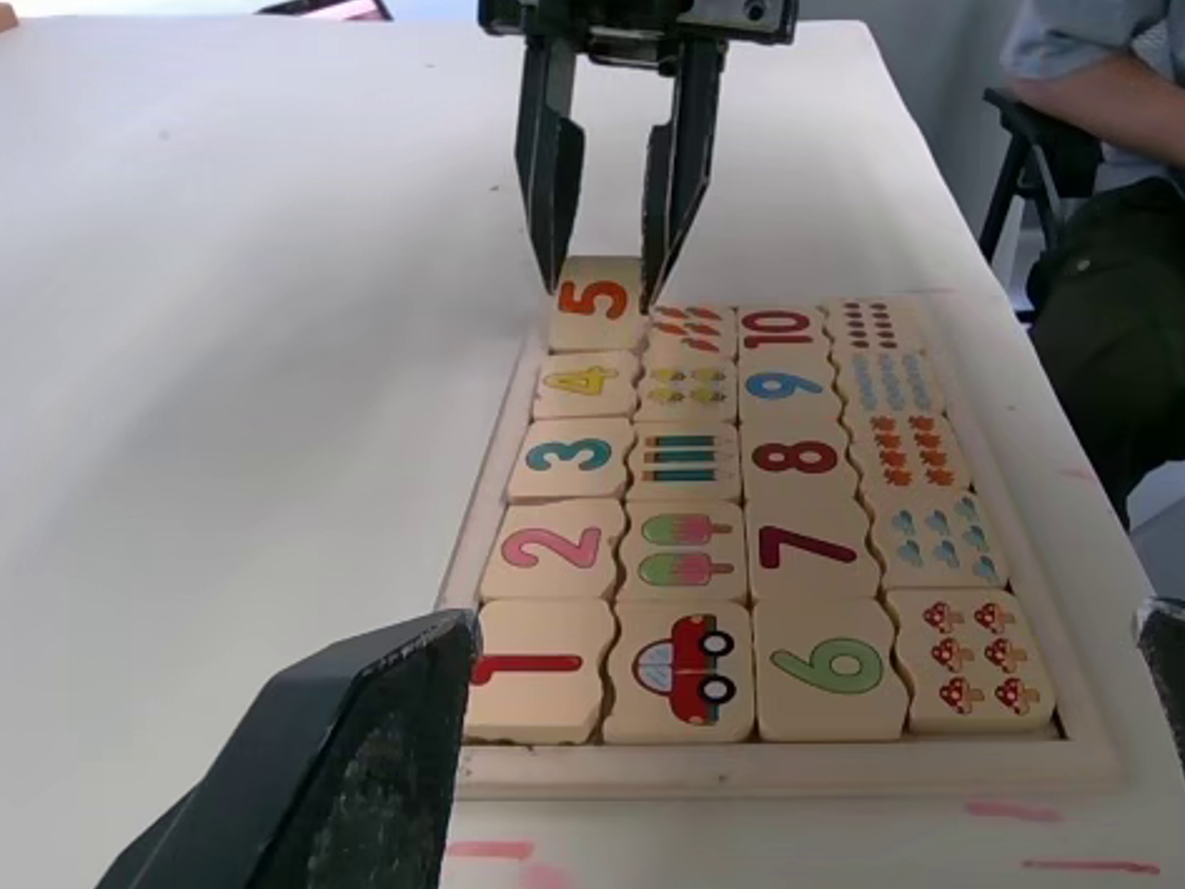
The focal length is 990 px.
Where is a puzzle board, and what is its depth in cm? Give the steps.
Position in the image: (760, 487)
Edge pixels: (464, 529), (1017, 524)
Size in pixels = √((1017 - 464)² + (529 - 524)²) = 553 px
Physical size ≈ 13.0 cm
Depth = focal length × physical size / size in pixels = 990 × 13.0 / 553 = 23.3 cm
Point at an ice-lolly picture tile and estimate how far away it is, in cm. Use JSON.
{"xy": [537, 672], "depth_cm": 19.1}
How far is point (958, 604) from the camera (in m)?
0.208
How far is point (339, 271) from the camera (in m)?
0.353
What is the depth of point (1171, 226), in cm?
89.0
